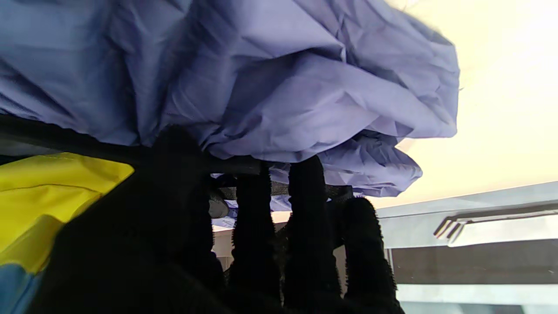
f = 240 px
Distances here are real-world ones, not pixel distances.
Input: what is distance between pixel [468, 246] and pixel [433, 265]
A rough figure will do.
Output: 6 centimetres
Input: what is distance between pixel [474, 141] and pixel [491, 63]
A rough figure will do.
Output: 11 centimetres
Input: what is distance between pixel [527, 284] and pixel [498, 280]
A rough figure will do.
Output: 3 centimetres
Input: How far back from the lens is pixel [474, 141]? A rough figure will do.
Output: 21 centimetres
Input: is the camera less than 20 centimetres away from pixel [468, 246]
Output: no
